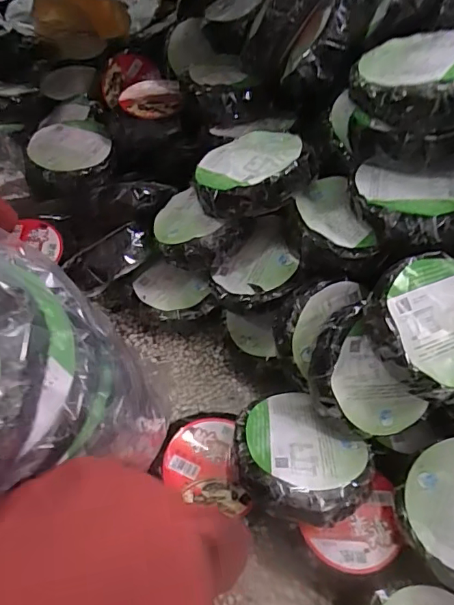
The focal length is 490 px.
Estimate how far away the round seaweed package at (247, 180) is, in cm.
68.4
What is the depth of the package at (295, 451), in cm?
59.6
